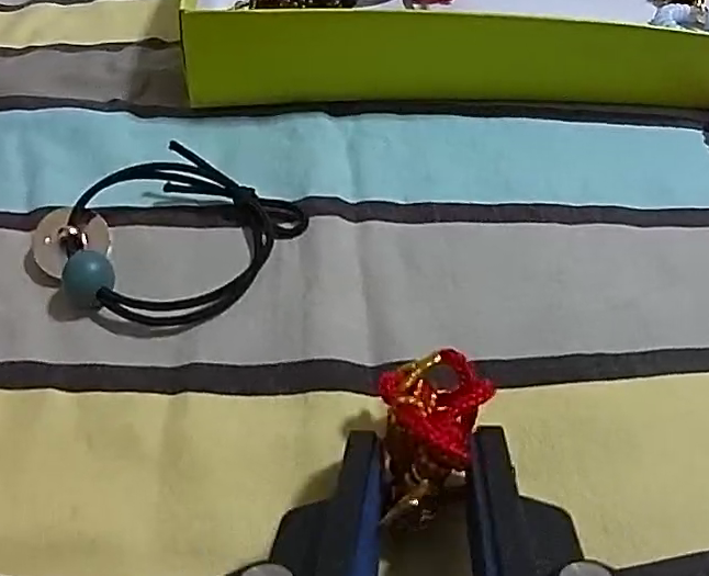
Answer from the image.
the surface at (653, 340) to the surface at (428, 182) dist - 0.08 metres
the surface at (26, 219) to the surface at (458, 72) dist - 0.14 metres
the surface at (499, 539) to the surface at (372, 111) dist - 0.15 metres
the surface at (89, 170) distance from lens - 0.18 metres
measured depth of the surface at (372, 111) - 0.21 metres
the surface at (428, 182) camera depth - 0.19 metres
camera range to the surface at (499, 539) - 0.09 metres
